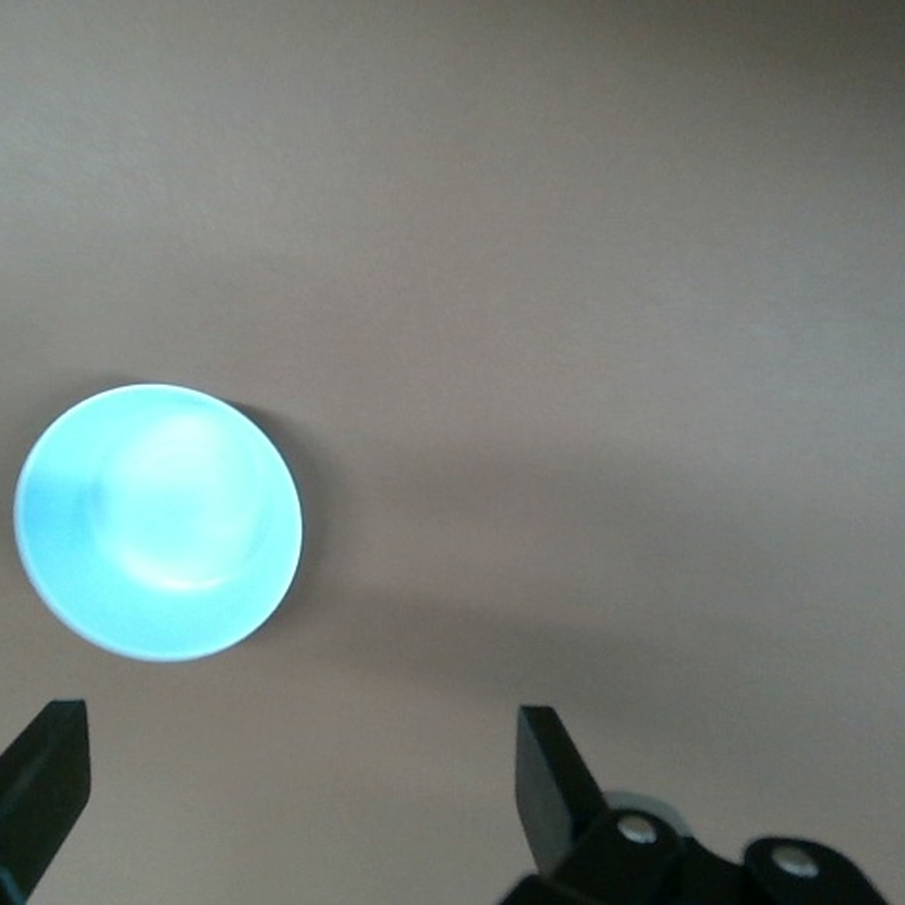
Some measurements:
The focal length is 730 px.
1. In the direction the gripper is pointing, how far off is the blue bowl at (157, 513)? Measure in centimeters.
18.1
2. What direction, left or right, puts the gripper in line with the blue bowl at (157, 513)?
left
